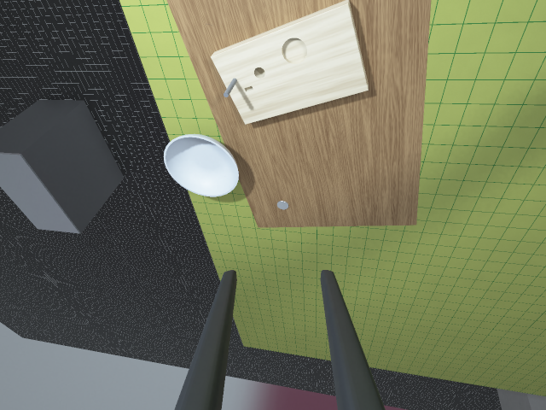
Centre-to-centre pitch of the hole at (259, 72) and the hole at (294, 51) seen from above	49 mm
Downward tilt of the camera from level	43 degrees
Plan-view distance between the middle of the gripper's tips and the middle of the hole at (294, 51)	43 mm
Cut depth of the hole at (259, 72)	12 mm
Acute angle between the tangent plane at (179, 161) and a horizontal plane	44 degrees
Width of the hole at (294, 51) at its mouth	28 mm
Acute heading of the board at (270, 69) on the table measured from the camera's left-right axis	23 degrees
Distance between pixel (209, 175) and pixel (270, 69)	213 mm
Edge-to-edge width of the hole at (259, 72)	13 mm
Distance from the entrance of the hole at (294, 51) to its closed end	6 mm
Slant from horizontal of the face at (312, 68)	0 degrees
